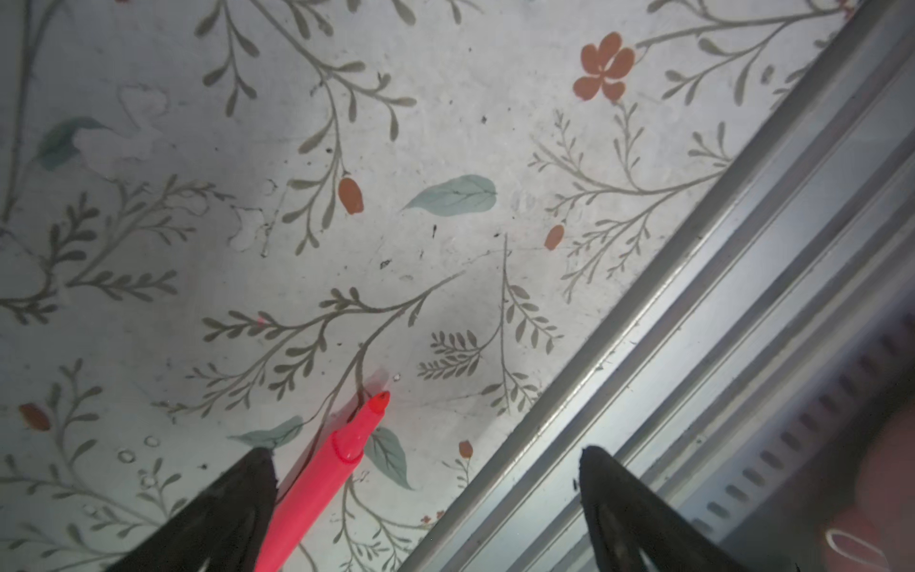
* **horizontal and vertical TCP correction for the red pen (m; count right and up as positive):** -0.04, -0.02
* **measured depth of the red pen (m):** 0.11
